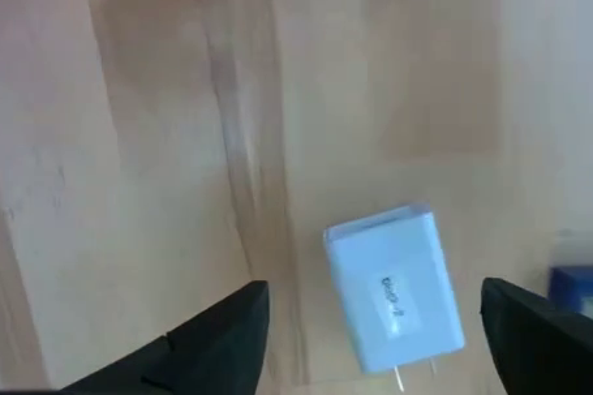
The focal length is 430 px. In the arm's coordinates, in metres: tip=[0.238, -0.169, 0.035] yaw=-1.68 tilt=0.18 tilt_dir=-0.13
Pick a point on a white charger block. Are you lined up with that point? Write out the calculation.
White charger block: at (391, 279)
Going straight down, the gripper lands at: (377, 273)
Error right in the image ~ 0.004 m
Error up in the image ~ -0.003 m
Image right, in the arm's axes = (cos(yaw), sin(yaw)) = (cos(-1.68), sin(-1.68)) = (-0.109, -0.994)
Image up, in the arm's axes = (-sin(yaw), cos(yaw)) = (0.994, -0.109)
Move = error right * image right + error up * image up = 0.004 * (-0.109, -0.994) + (-0.003) * (0.994, -0.109) = (-0.003, -0.004) m
Target = tip + move = (0.238, -0.169) + (-0.003, -0.004) = (0.235, -0.173) m
Length of the move = sqrt((-0.003)**2 + (-0.004)**2) = 0.005 m
Lined up (within 0.02 m)? 0.005 < 0.02, so yes
